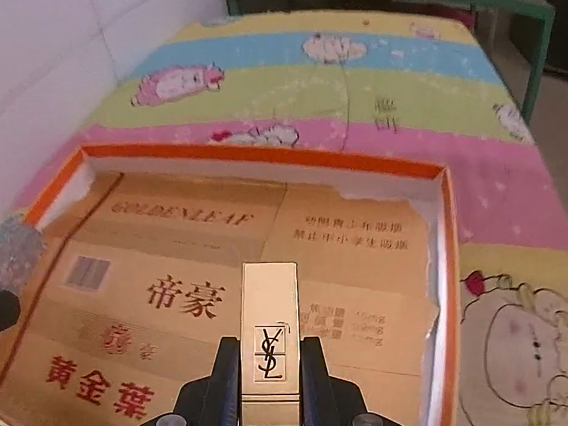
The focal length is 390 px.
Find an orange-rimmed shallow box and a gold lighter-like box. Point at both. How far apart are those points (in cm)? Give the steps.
Orange-rimmed shallow box: pixel (130, 299), depth ≈ 23.0 cm
Gold lighter-like box: pixel (271, 335), depth ≈ 11.4 cm
Offset across the image ≈ 8.8 cm
Depth offset = 23.0 - 11.4 = 11.6 cm
Straight-line distance = √(offset across the image² + depth offset²) = √(8.8² + 11.6²) = 14.6 cm
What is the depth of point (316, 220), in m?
0.258
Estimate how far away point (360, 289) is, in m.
0.217
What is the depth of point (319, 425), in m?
0.081
